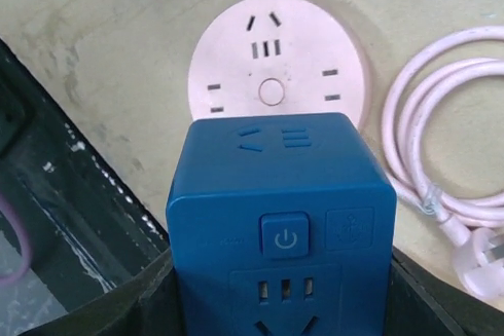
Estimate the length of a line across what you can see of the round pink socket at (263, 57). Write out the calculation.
Actual size ~ 9.5 cm
Edge pixels: (194, 54), (363, 63)
Size in the image = sqrt((363 - 194)**2 + (63 - 54)**2) = 169 px
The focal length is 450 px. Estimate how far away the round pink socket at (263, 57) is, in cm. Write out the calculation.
Depth = focal length * actual size / size in the image = 450 * 9.5 / 169 = 25.3 cm
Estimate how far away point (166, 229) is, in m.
0.311
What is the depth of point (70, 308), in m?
0.342
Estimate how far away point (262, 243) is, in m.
0.113
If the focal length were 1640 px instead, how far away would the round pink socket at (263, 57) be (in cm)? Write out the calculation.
Depth = focal length * actual size / size in the image = 1640 * 9.5 / 169 = 92.2 cm
